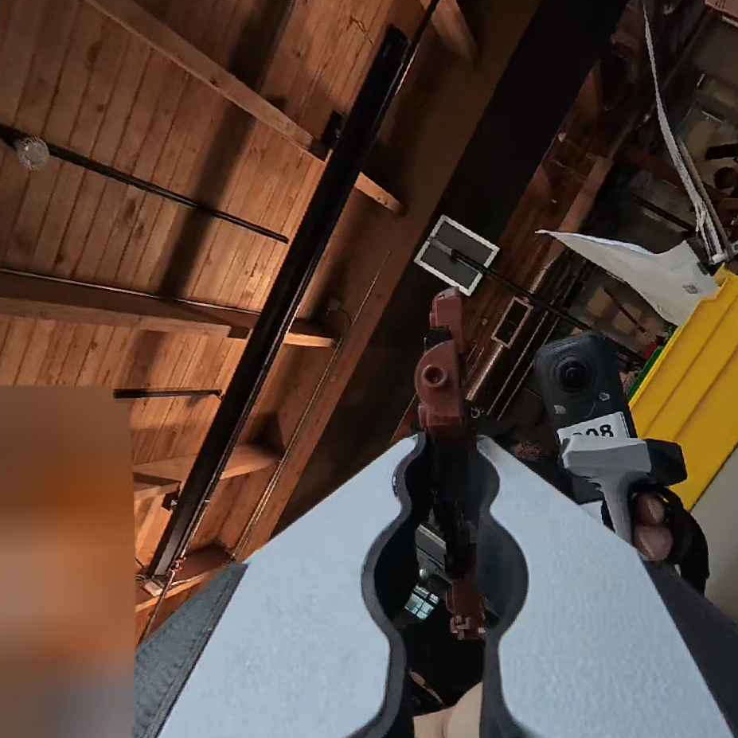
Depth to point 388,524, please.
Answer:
about 10.0 centimetres
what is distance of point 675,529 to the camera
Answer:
about 27.7 centimetres
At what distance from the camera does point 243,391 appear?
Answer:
about 467.6 centimetres
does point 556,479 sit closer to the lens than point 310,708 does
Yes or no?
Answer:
no
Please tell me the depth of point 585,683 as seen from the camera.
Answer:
about 6.7 centimetres
